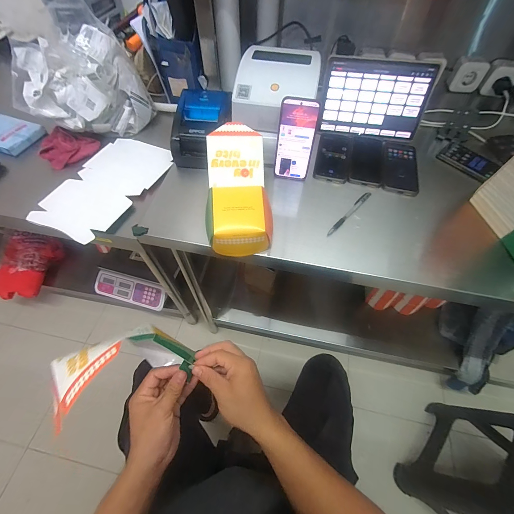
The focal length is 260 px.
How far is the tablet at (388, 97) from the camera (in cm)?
63.9
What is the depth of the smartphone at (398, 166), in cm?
62.3
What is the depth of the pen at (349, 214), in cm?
54.7
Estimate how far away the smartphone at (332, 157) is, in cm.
64.4
